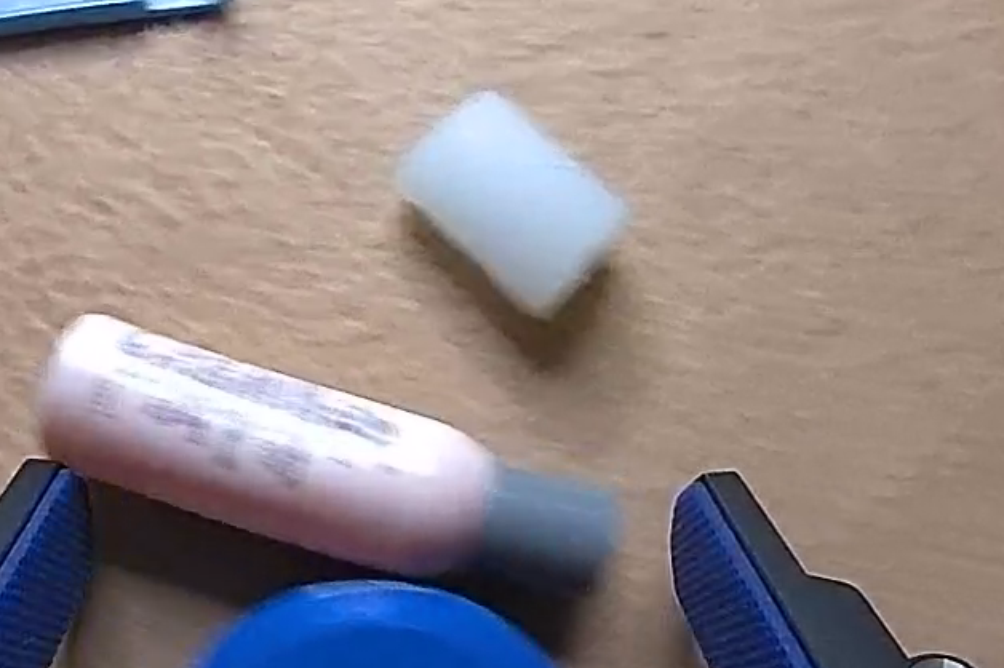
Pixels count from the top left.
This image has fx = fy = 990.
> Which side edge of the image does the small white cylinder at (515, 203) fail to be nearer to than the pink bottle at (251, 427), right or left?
Left
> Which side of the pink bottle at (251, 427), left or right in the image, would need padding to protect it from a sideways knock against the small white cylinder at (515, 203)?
Right
